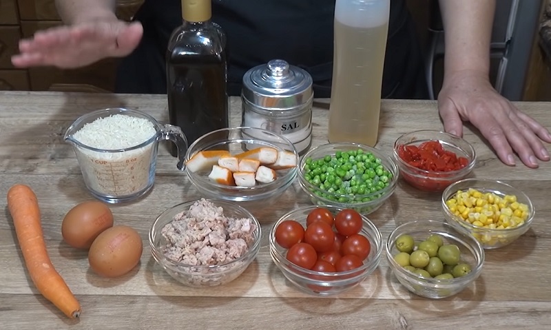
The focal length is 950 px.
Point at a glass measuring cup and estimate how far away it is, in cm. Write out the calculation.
Location: (120, 161)
Endpoints: (77, 157), (186, 147)
Size in pixels = sqrt((186 - 77)^2 + (157 - 147)^2) = 109 px
True size: about 12.4 cm
Distance from the camera = focal length * true size / size in pixels = 950 * 12.4 / 109 = 108.1 cm
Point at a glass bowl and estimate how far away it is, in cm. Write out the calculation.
Location: (235, 148)
Endpoints: (184, 162), (295, 167)
Size in pixels = sqrt((295 - 184)^2 + (167 - 162)^2) = 111 px
True size: about 13.3 cm
Distance from the camera = focal length * true size / size in pixels = 950 * 13.3 / 111 = 113.8 cm
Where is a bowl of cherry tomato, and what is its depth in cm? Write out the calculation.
Location: (326, 248)
Endpoints: (269, 244), (381, 252)
Size in pixels = sqrt((381 - 269)^2 + (252 - 244)^2) = 112 px
True size: about 11.7 cm
Distance from the camera = focal length * true size / size in pixels = 950 * 11.7 / 112 = 99.2 cm
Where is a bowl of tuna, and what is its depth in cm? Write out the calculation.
Location: (205, 241)
Endpoints: (150, 245), (260, 237)
Size in pixels = sqrt((260 - 150)^2 + (245 - 237)^2) = 110 px
True size: about 11.5 cm
Distance from the camera = focal length * true size / size in pixels = 950 * 11.5 / 110 = 99.3 cm
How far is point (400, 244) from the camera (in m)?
1.003
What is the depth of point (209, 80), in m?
1.102
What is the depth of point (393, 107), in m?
1.289
